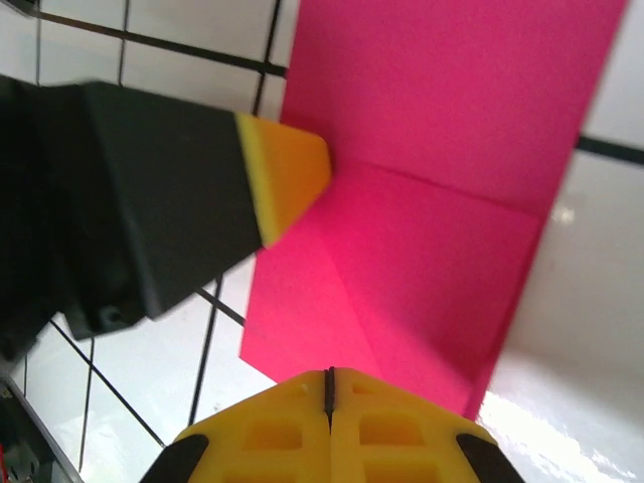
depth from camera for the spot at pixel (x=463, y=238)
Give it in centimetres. 11.2 centimetres.
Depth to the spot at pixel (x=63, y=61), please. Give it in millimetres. 236 millimetres.
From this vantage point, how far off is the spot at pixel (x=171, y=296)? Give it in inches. 3.9 inches.
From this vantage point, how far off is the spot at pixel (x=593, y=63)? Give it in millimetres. 91 millimetres.
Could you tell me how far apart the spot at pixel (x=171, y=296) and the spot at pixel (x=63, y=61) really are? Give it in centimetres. 21.8 centimetres.
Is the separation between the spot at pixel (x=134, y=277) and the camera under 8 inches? Yes.
